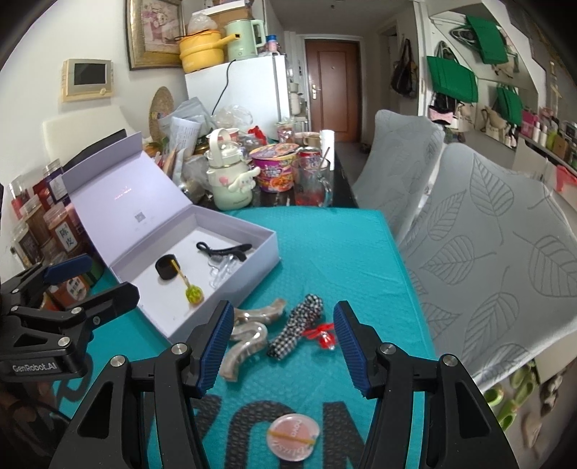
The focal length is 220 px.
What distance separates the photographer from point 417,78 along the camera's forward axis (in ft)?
3.953

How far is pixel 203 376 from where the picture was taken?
6.7 centimetres

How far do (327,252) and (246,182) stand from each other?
0.239 m

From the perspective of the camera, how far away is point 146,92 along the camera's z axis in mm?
650

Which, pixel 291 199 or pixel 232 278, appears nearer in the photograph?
pixel 232 278

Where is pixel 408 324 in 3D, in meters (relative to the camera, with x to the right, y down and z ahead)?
(0.165, 0.103, 0.246)

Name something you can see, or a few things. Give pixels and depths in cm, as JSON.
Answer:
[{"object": "teal mat", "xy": [324, 245], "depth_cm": 38.4}, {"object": "wavy pearl clip", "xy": [249, 335], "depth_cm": 23.7}, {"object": "round pink badge", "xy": [293, 437], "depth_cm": 15.9}, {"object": "checkered bow", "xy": [296, 331], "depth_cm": 24.8}, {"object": "small red clip", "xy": [324, 335], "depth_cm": 23.6}]

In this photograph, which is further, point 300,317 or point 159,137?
point 159,137

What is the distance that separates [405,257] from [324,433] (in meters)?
0.426

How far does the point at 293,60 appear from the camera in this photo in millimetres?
2561

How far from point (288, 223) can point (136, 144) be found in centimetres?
41.7

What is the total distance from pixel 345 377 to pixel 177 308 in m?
0.257

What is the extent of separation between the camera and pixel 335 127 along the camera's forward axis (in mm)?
3500

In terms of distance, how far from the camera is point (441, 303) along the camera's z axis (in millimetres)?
340

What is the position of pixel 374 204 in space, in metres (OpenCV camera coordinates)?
(0.334, -0.154, 0.763)

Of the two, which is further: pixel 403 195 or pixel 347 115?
pixel 347 115

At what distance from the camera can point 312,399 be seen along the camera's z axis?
20.0 cm

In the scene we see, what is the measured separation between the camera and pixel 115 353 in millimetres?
240
